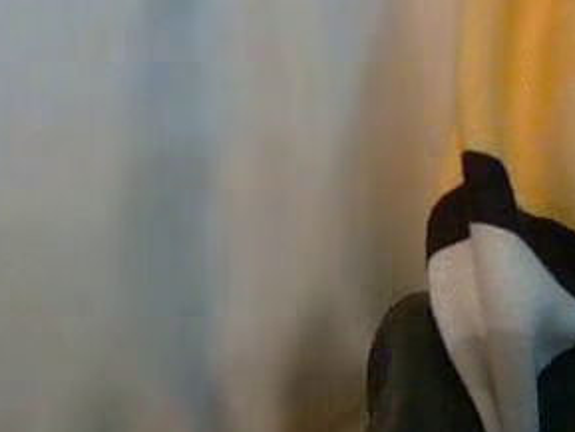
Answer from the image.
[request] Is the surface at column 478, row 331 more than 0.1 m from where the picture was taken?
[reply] No.
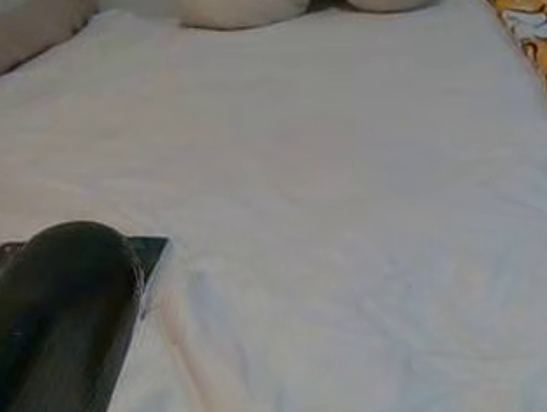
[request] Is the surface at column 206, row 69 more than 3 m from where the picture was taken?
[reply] No.
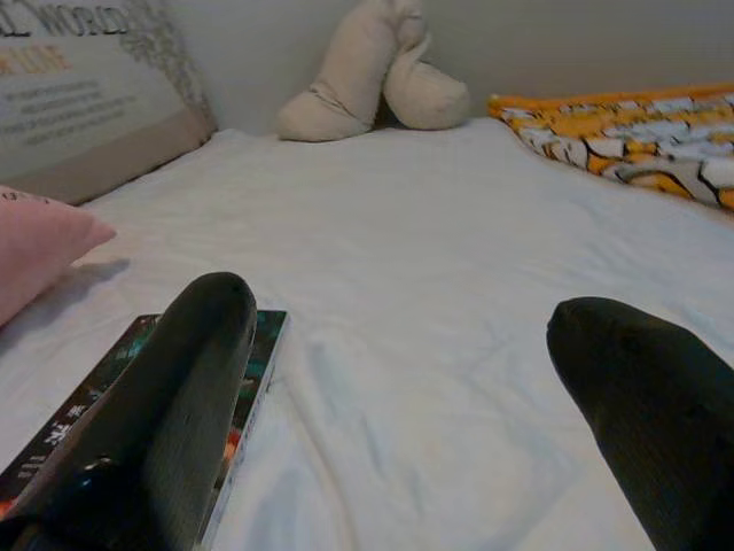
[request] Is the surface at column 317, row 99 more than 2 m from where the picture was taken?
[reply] No.
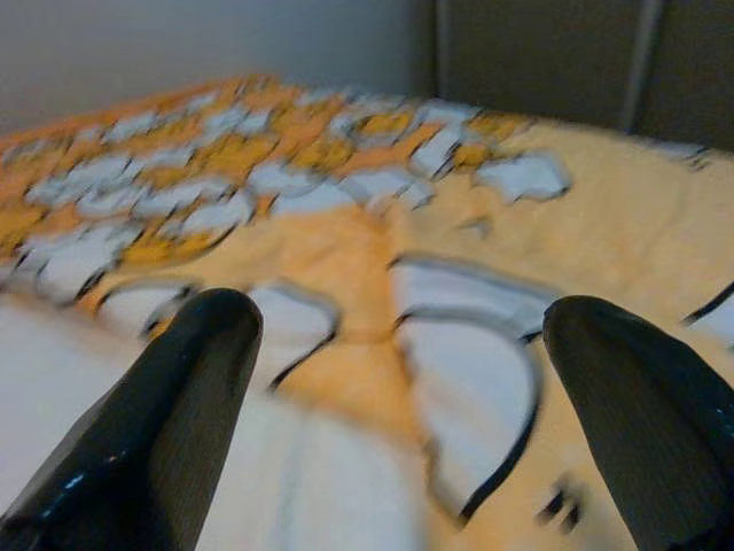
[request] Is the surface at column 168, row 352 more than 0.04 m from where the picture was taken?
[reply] Yes.
